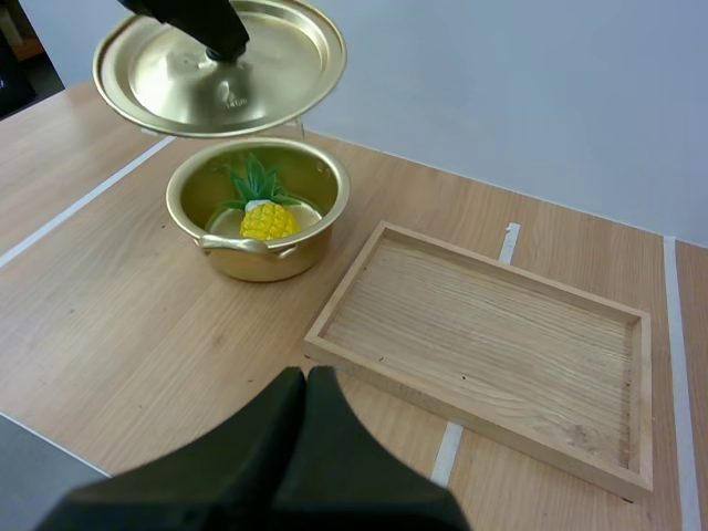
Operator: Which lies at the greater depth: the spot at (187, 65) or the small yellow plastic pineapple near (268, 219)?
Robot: The small yellow plastic pineapple near (268, 219).
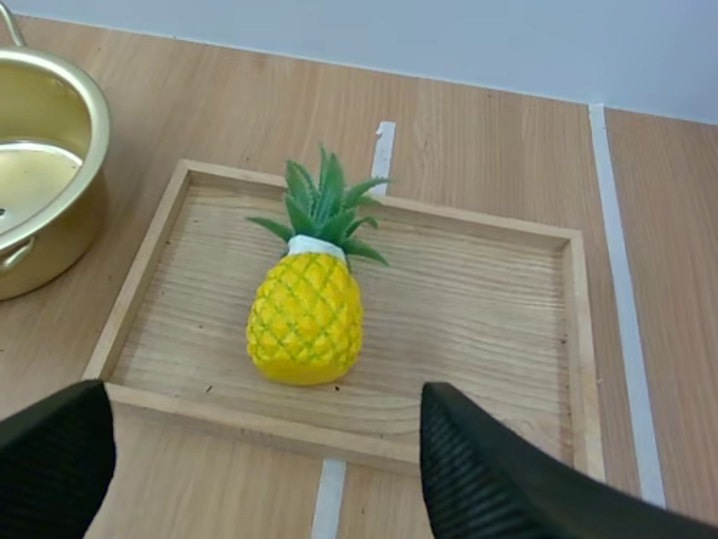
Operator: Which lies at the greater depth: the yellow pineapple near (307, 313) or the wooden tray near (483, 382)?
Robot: The wooden tray.
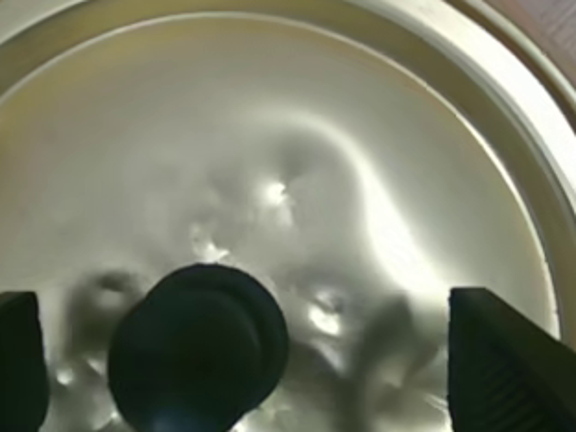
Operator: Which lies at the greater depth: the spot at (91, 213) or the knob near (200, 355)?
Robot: The spot at (91, 213).
